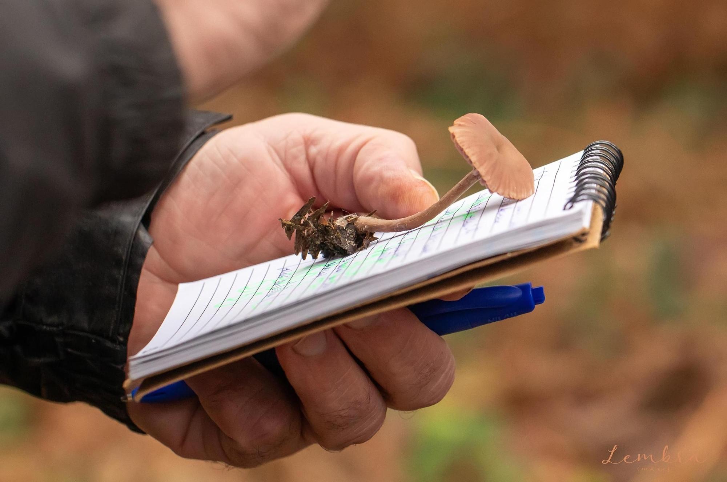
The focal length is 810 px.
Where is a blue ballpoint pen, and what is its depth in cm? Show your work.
Pixel: (428, 314)
Edges: (143, 399), (541, 291)
Apparent size = sqrt((541 - 143)^2 + (399 - 291)^2) = 412 px
True size ≈ 13.4 cm
Distance from the camera = focal length * true size / apparent size = 810 * 13.4 / 412 = 26.3 cm
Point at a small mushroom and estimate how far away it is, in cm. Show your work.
Pixel: (485, 170)
Edges: (295, 248), (517, 152)
Apparent size = sqrt((517 - 295)^2 + (248 - 152)^2) = 242 px
True size ≈ 7.5 cm
Distance from the camera = focal length * true size / apparent size = 810 * 7.5 / 242 = 25.1 cm
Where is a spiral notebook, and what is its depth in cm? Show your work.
Pixel: (384, 272)
Edges: (129, 359), (613, 188)
Apparent size = sqrt((613 - 129)^2 + (359 - 188)^2) = 513 px
True size ≈ 14.2 cm
Distance from the camera = focal length * true size / apparent size = 810 * 14.2 / 513 = 22.4 cm
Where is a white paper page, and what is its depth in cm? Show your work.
Pixel: (360, 265)
Edges: (131, 360), (570, 189)
Apparent size = sqrt((570 - 131)^2 + (360 - 189)^2) = 471 px
True size ≈ 14.2 cm
Distance from the camera = focal length * true size / apparent size = 810 * 14.2 / 471 = 24.4 cm
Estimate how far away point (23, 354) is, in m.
0.336
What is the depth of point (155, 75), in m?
0.193
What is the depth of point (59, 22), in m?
0.182
